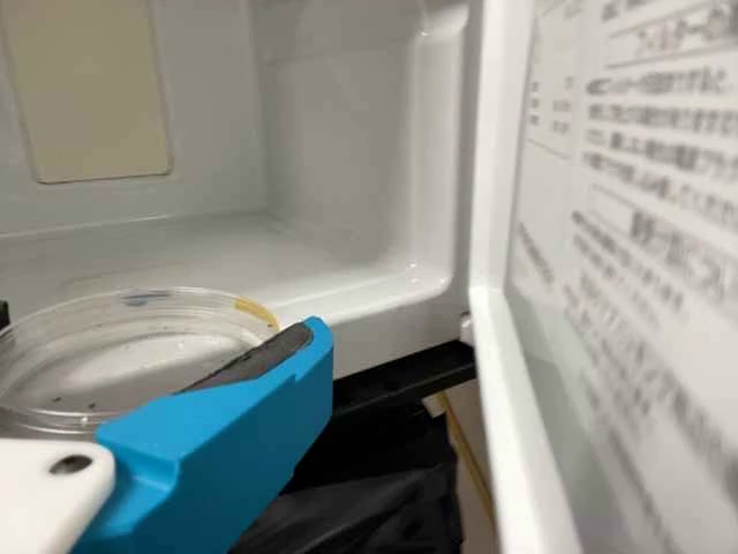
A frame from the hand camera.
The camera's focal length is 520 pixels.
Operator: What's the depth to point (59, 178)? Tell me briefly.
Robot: From the lens, point (59, 178) is about 41.2 centimetres away.
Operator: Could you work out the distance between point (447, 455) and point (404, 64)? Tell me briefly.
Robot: Between point (447, 455) and point (404, 64), the distance is 21.3 centimetres.
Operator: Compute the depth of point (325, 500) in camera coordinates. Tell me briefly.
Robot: The depth of point (325, 500) is 25.3 centimetres.
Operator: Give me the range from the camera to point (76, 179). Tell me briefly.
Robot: From where the picture was taken, point (76, 179) is about 41.7 centimetres away.
